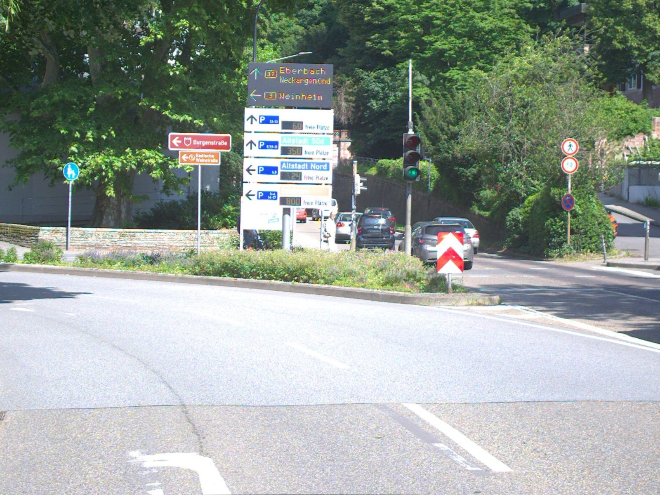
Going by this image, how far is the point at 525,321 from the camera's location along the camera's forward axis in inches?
838

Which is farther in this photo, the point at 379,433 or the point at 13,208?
the point at 13,208

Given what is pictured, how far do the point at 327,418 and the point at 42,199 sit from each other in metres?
50.4

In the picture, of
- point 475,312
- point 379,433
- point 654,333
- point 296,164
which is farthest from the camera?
point 296,164

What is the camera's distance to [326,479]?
8.30 m

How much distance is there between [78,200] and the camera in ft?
197

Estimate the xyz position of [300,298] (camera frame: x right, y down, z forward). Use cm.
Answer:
(-56, 96, 2650)

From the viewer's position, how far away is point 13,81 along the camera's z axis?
57.4 meters

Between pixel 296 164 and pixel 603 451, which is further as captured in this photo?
pixel 296 164

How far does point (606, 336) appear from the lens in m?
18.7

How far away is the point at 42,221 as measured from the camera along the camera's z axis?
58.3 m

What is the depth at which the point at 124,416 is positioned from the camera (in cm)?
1069

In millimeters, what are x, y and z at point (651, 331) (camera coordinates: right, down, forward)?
(4470, 1164, 19714)

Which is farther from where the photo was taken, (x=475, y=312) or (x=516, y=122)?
(x=516, y=122)

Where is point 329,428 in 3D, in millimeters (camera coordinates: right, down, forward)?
(-3, 1305, 10237)

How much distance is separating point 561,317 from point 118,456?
14.3m

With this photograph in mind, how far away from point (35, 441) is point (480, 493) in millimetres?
3374

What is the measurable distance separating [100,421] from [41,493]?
2640mm

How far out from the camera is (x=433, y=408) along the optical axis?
11237 millimetres

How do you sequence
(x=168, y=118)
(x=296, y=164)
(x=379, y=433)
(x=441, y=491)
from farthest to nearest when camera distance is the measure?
(x=168, y=118) → (x=296, y=164) → (x=379, y=433) → (x=441, y=491)

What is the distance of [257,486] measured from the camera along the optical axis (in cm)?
802

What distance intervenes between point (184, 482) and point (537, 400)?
451cm

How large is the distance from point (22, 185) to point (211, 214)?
7.48 meters
